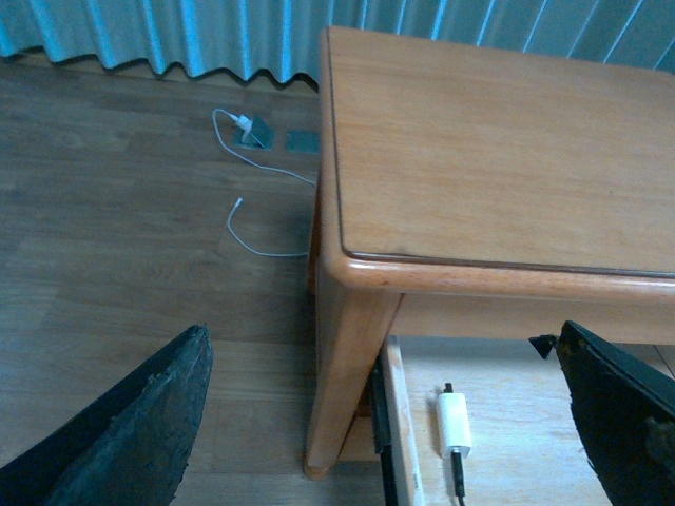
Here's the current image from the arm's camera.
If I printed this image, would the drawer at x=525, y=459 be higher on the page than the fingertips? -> No.
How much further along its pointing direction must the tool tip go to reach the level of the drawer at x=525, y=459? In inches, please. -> 6.4 in.
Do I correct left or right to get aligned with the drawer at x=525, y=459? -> Right.
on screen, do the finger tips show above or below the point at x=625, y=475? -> Above.
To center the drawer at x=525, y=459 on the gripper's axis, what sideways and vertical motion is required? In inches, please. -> 6.5 in right, then 11.1 in down.
